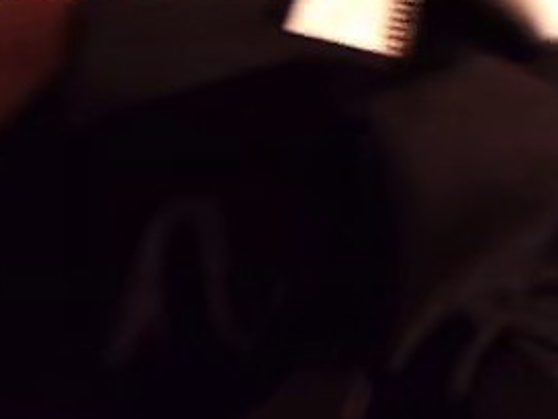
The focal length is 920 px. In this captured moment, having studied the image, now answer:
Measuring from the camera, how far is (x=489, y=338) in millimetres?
111

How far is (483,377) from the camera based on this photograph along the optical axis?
3.98 inches

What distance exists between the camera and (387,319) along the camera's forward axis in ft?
0.361

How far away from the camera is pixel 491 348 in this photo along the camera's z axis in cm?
10.9

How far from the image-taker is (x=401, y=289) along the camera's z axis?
0.112m
